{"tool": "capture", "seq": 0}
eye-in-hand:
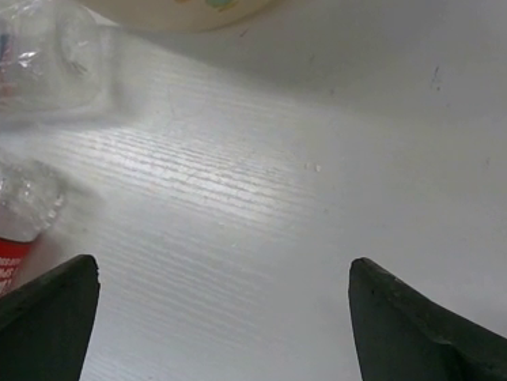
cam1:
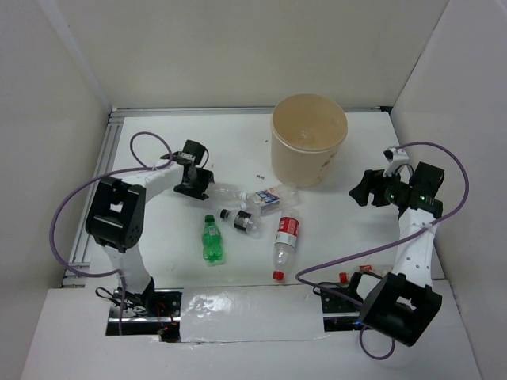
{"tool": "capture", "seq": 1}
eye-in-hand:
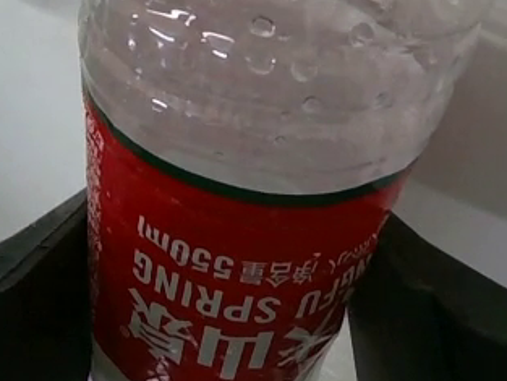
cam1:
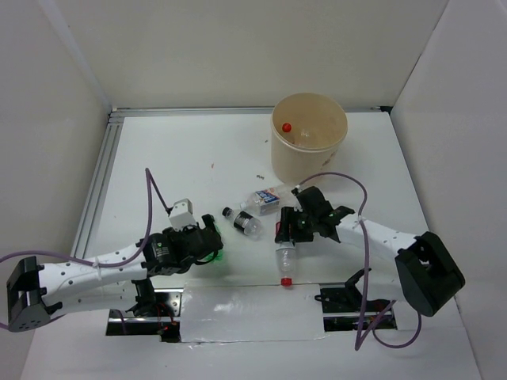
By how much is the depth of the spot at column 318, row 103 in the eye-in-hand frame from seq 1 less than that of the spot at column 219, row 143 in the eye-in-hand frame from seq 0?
0.248 meters
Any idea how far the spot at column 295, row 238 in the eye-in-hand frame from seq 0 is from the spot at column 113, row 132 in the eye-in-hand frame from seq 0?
0.138 meters
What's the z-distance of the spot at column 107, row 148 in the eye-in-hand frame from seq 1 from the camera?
0.091 meters
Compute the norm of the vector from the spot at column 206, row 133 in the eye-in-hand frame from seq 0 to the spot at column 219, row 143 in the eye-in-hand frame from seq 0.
0.011 meters
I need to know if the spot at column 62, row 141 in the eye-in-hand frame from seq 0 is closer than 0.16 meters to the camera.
no
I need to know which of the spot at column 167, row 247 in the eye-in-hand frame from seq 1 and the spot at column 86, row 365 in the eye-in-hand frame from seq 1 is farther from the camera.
the spot at column 86, row 365 in the eye-in-hand frame from seq 1
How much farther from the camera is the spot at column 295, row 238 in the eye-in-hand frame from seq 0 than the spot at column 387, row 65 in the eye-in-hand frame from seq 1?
0.230 meters
